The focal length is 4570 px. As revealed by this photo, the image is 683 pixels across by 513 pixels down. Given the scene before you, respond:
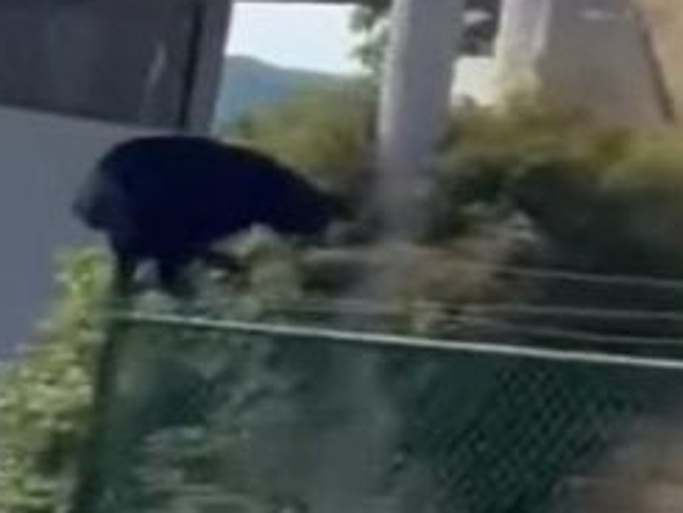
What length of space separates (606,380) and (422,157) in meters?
3.91

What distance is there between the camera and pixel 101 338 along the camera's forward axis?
18.0 metres

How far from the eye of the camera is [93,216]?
1954 centimetres

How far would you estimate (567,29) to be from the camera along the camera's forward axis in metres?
24.1

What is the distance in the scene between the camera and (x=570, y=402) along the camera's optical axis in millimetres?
16036

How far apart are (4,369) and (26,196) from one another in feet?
56.1

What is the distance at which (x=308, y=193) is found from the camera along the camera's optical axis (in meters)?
19.6

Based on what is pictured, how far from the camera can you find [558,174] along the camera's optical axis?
19.4 meters

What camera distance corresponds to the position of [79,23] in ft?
123

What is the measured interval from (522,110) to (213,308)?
2.40 m

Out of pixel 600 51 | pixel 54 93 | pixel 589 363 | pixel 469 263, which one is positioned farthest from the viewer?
pixel 54 93

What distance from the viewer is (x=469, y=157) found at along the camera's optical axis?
19.8m

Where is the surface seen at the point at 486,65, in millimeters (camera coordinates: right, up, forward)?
(841, 1108, 26525)

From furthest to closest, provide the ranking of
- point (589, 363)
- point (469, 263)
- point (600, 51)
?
point (600, 51), point (469, 263), point (589, 363)

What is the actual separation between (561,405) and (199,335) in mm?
1755

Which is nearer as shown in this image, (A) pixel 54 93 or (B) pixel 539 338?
(B) pixel 539 338

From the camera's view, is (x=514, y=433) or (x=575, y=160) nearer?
(x=514, y=433)

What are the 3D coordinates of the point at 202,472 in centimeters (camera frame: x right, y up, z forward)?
(-52, -81, 1709)

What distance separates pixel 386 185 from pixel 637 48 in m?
4.19

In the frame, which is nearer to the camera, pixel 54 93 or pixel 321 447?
pixel 321 447

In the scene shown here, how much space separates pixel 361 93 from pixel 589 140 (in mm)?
2648

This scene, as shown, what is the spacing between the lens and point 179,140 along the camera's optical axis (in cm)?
1984

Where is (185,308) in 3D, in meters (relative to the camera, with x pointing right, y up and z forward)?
(-0.63, -0.21, 18.50)
